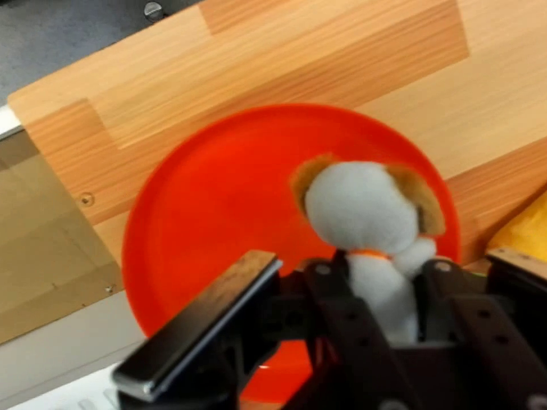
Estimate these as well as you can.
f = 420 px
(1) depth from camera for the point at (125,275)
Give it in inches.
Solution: Around 9.1 inches.
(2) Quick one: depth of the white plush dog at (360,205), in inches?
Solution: Around 5.7 inches.
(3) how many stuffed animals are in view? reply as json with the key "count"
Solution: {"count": 1}
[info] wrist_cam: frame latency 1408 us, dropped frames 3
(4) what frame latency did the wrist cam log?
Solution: 1408 us
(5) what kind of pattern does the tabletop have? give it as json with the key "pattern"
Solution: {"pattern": "wood grain"}
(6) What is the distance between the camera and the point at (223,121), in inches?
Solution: Around 8.1 inches.
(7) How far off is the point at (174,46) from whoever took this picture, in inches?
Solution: Around 8.0 inches.
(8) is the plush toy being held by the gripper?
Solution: yes, it's in the gripper
